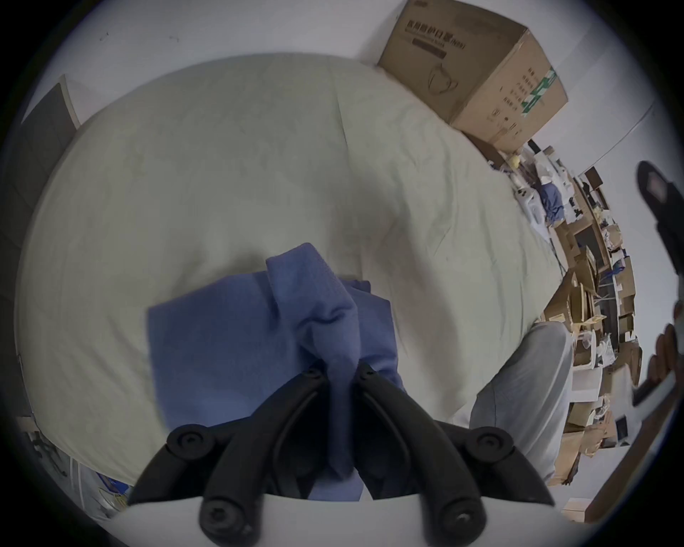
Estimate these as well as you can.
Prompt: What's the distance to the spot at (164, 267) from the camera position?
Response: ~6.3 inches

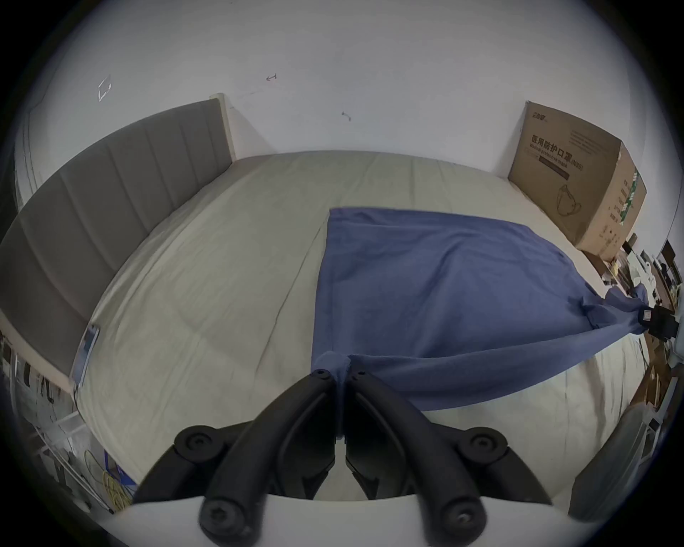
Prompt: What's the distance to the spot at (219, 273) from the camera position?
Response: ~12.2 inches

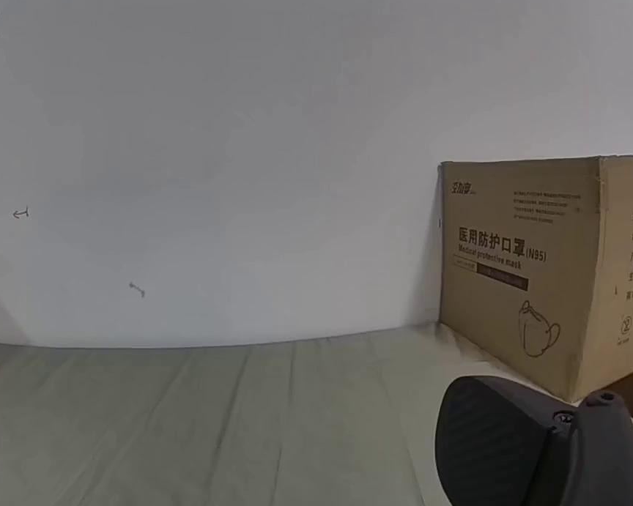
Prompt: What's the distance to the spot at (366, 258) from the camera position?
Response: ~49.4 inches

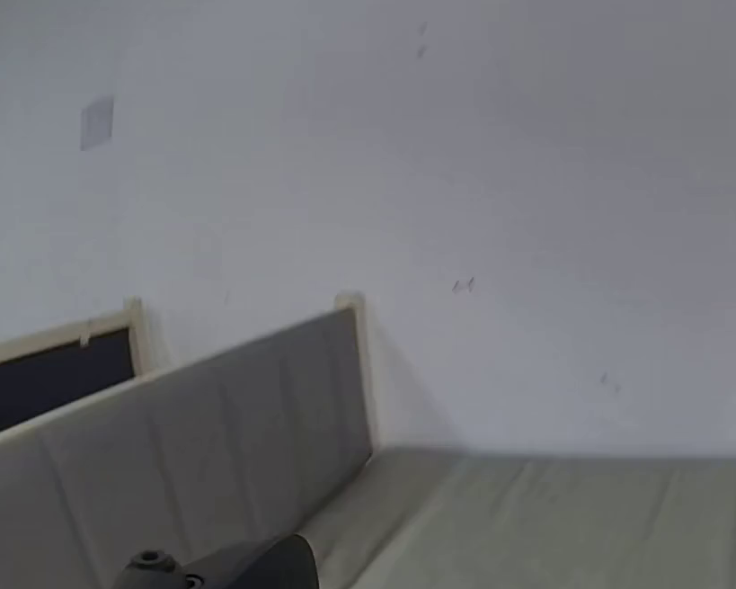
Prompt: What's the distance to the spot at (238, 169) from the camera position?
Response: ~55.8 inches

